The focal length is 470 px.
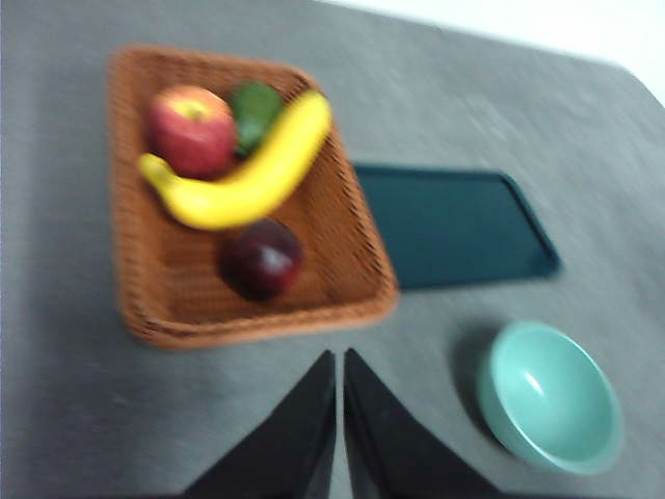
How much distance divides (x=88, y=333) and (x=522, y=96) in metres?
0.73

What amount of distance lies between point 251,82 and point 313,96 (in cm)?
5.8

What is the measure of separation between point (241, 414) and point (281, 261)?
0.11 m

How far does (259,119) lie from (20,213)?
20.1 centimetres

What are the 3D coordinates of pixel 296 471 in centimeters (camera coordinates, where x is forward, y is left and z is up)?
(7.2, 0.7, -3.4)

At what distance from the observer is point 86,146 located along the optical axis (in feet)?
1.35

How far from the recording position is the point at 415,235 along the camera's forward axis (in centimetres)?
49.5

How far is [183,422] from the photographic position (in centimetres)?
31.6

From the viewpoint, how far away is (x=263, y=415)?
1.109 feet

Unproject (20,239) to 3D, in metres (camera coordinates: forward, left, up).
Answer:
(0.344, 0.232, 0.008)

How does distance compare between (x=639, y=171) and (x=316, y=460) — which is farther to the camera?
(x=639, y=171)

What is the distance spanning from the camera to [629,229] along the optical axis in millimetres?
669

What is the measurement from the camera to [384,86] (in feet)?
2.11

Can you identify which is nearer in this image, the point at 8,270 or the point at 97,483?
the point at 97,483

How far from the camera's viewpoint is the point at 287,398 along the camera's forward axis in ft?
0.31

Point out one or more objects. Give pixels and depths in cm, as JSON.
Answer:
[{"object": "dark tray", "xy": [447, 228], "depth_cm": 52.1}, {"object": "banana", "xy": [250, 172], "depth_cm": 39.3}, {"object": "green fruit", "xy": [257, 110], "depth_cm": 42.2}, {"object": "plum", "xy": [261, 259], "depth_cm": 33.3}, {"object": "red apple", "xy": [192, 129], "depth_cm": 36.5}]

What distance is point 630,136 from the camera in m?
0.85

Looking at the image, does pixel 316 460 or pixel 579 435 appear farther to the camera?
pixel 579 435
